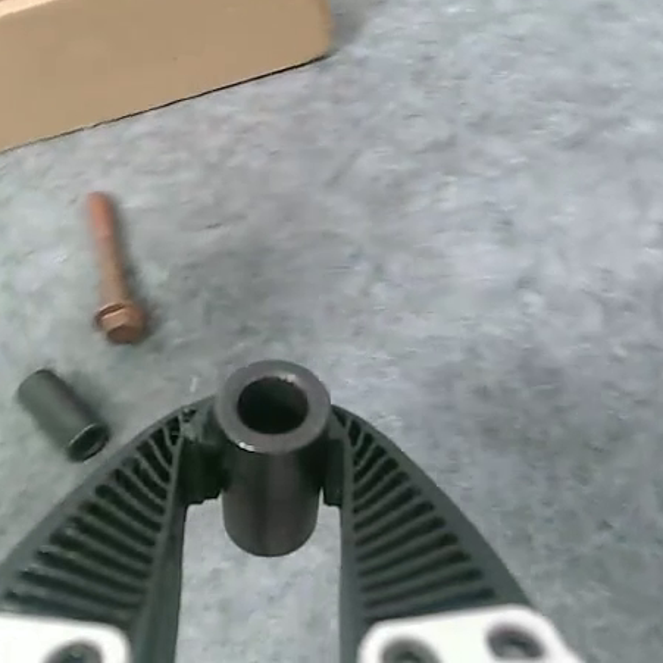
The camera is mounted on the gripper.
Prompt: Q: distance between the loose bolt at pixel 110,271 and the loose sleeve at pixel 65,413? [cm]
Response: About 6.1 cm apart.

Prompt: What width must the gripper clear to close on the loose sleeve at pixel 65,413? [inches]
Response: About 0.7 in.

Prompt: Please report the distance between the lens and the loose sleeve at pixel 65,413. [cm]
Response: Its depth is about 23.4 cm.

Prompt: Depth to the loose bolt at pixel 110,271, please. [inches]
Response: Close to 10.4 in.

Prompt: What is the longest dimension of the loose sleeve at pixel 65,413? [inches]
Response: I'd put the loose sleeve at pixel 65,413 at 1.5 in.

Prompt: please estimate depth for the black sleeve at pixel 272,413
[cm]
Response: 11.3 cm from the camera.

